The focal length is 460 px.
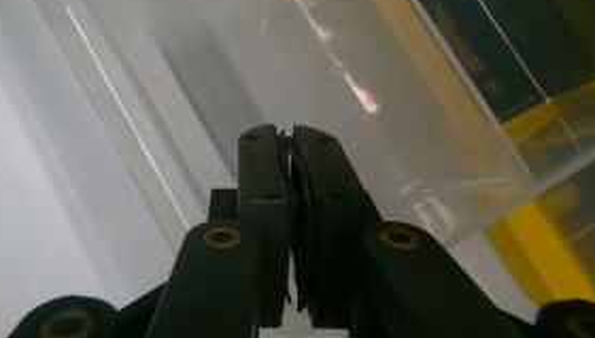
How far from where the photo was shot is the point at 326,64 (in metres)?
0.211

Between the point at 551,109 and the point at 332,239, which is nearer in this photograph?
the point at 332,239

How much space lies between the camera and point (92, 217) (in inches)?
7.47

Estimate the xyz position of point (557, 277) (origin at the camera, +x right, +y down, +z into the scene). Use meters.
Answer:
(0.098, 0.041, 0.188)

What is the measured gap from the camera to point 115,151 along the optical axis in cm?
19.4

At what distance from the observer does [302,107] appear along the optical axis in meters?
0.207

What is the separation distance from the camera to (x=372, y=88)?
21.3 cm

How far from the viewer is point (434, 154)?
0.213m

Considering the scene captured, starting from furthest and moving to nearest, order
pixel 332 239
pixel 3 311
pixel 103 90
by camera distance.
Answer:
1. pixel 3 311
2. pixel 103 90
3. pixel 332 239

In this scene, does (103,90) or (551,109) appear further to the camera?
(551,109)

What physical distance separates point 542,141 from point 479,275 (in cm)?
7.0

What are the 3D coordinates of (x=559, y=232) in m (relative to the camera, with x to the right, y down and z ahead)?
(0.099, 0.024, 0.188)

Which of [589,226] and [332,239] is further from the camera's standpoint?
[589,226]

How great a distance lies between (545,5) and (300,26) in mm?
100

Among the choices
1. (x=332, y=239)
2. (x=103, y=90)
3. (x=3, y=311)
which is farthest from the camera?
(x=3, y=311)

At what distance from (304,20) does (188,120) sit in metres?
0.071

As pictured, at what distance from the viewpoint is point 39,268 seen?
0.184 m

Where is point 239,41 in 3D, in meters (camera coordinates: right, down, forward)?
(-0.027, -0.058, 0.207)

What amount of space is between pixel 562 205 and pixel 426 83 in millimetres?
70

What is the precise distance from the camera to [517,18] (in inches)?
7.72

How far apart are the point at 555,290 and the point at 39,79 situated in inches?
9.01

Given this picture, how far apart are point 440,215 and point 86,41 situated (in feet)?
0.534

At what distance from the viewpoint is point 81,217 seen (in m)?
0.189
